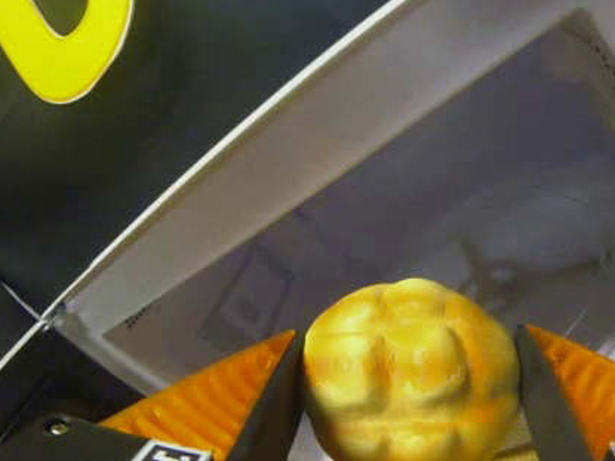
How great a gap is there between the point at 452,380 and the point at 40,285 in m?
0.859

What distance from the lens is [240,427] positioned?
10.2 centimetres

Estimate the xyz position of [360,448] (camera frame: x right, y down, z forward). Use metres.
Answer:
(0.011, 0.068, 0.119)

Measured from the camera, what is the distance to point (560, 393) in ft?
0.316

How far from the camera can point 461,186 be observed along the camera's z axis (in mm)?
360

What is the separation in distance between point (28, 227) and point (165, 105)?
1.282 feet

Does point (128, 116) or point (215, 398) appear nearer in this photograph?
point (215, 398)

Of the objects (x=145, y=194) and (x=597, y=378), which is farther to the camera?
(x=145, y=194)

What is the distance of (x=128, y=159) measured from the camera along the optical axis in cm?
60.3

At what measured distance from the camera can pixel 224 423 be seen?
0.104 m

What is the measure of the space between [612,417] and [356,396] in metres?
0.063

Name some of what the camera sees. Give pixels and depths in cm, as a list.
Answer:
- round bun [411, 381]: 11.8 cm

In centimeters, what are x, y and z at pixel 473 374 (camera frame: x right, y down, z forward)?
(4.1, 4.5, 11.8)

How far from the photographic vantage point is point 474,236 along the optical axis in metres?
0.339

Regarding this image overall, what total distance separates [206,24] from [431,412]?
49.2 cm

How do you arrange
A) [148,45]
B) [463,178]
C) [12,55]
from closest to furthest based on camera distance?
1. [463,178]
2. [148,45]
3. [12,55]

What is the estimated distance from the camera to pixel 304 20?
0.443 m

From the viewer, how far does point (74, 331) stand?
8.20 inches
